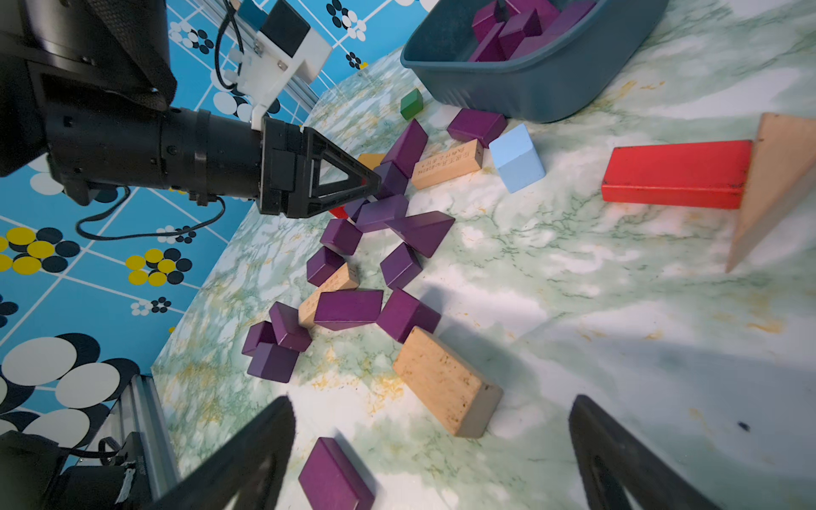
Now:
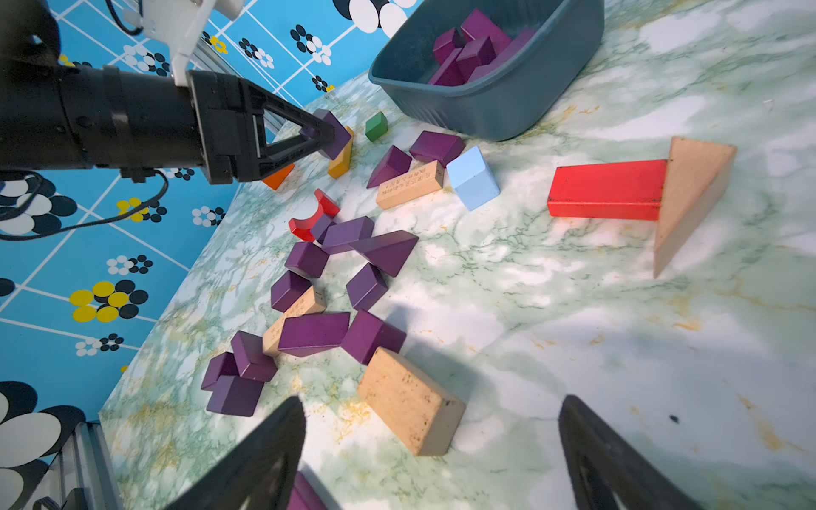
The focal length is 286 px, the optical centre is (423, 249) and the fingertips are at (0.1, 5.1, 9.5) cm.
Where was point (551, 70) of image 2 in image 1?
[612, 41]
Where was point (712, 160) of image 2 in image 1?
[813, 141]
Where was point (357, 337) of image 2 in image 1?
[392, 315]
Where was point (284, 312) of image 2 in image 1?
[319, 286]
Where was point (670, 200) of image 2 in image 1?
[757, 186]
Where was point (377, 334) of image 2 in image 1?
[413, 314]
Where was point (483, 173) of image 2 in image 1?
[529, 153]
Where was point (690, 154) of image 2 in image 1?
[785, 134]
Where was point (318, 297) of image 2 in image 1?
[352, 274]
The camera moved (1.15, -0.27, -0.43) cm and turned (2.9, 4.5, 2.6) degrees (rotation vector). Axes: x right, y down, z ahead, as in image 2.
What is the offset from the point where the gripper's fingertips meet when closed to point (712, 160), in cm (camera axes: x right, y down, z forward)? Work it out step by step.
In image 1: (813, 141)
Lens distortion: small
With the camera's turn undone = (813, 141) rotated by (-2.9, -4.5, -2.6) degrees = (745, 151)
Parallax in x = 745 - 712 = 33 px
Pixels from centre = 745 - 423 = 322 px
Depth = (focal length · move right - pixels from centre · move ahead) / parallax = (286 · 1.15 - 322 · (-0.43)) / 33 = (328.9 - (-138.46)) / 33 = 467.36 / 33 = 14.2 cm
Right of the camera ≈ 14.4 cm
Down from the camera ≈ -4.1 cm
From the fingertips = (right, down, depth) - fingertips = (14.4, -4.1, 14.2) - (0.1, 5.1, 9.5) = (14.3, -9.2, 4.7) cm
If I closed now, would that point be between the fingertips? no
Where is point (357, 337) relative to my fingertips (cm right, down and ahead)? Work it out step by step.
In image 1: (392, 315)
Lens distortion: small
With the camera's turn undone = (392, 315) rotated by (-2.9, -4.5, -2.6) degrees = (372, 333)
Parallax in x = 372 - 357 = 15 px
Pixels from centre = 372 - 423 = -51 px
Depth = (focal length · move right - pixels from centre · move ahead) / parallax = (286 · 1.15 - (-51) · (-0.43)) / 15 = (328.9 - 21.93) / 15 = 306.97 / 15 = 20.5 cm
Right of the camera ≈ -4.8 cm
Down from the camera ≈ 5.9 cm
From the fingertips = (right, down, depth) - fingertips = (-4.8, 5.9, 20.5) - (0.1, 5.1, 9.5) = (-4.9, 0.8, 11.0) cm
If I closed now, would that point be between the fingertips? no
